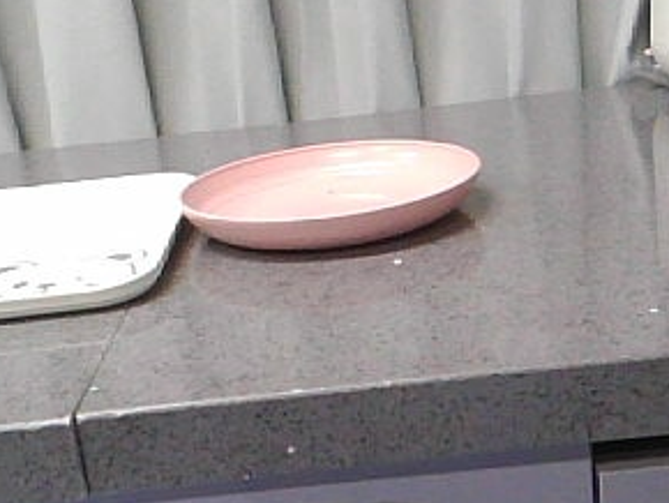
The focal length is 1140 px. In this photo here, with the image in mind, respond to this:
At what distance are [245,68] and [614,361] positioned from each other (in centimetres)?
67.9

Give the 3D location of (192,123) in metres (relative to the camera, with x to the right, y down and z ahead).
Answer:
(-0.138, -0.125, 1.132)

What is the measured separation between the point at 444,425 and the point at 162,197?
39.0 centimetres

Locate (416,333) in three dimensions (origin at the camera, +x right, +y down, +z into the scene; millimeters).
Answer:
(40, 40, 549)

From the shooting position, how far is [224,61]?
1110 mm

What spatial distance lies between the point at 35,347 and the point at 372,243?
0.684ft

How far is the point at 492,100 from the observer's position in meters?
1.108

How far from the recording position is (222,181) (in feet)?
2.627

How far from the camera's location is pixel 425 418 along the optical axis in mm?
502

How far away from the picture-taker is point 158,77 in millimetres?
1118

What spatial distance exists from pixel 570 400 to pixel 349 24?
2.200ft

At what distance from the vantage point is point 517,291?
587 mm

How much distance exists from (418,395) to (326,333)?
7.9cm

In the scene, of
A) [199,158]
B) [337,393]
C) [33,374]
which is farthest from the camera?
[199,158]

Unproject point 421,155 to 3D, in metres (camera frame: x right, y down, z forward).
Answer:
(0.061, -0.067, 0.805)

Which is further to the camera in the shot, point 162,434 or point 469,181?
point 469,181

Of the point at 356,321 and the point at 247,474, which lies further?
the point at 356,321

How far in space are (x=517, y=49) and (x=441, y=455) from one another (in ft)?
2.184

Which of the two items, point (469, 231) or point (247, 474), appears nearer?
point (247, 474)

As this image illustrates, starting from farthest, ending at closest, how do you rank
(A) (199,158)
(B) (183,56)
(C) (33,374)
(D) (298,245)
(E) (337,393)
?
(B) (183,56), (A) (199,158), (D) (298,245), (C) (33,374), (E) (337,393)

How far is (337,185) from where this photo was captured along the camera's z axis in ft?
2.659

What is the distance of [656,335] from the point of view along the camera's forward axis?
51.2cm

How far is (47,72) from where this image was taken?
3.633ft
